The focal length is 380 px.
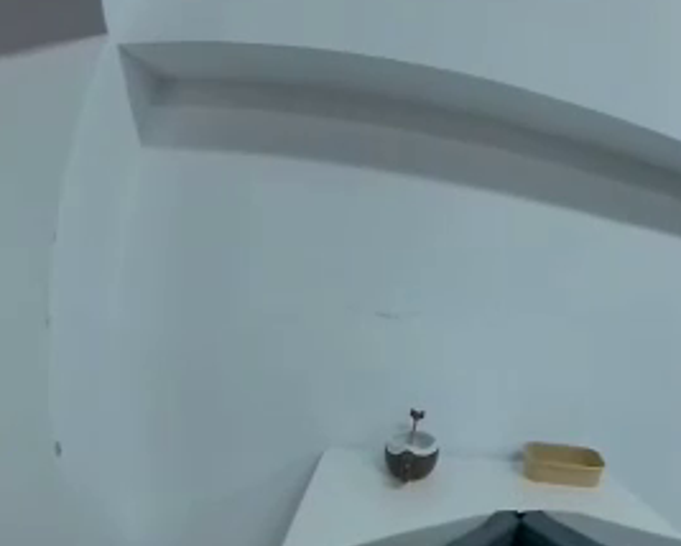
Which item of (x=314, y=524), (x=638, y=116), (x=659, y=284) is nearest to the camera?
(x=314, y=524)

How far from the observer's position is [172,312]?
0.899m

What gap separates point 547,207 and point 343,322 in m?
0.509

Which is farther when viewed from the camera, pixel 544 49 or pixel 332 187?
pixel 332 187

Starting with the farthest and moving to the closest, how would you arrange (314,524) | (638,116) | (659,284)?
(659,284)
(638,116)
(314,524)

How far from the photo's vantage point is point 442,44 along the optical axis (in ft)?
2.207

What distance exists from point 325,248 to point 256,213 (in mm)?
168

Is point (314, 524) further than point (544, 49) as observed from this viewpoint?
No

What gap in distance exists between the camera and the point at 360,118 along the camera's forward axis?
84.5cm

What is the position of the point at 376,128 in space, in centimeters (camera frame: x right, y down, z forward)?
(6.3, -31.0, 83.8)

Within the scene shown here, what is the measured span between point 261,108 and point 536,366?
32.85 inches

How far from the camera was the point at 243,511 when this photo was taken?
846mm

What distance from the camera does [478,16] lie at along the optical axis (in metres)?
0.667

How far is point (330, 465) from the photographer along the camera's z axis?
71.4 centimetres

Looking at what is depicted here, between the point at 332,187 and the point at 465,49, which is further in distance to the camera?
the point at 332,187

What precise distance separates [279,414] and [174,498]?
1.174 feet

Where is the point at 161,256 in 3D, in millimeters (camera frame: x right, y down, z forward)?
(-397, -41, 911)

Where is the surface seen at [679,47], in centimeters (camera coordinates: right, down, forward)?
(69.5, -56.6, 59.2)

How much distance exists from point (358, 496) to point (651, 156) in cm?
95.6

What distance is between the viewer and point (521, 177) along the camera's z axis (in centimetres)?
77.6

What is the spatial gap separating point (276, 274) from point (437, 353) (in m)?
0.374

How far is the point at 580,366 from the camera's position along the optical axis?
72.6 cm

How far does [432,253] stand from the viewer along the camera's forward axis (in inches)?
31.53
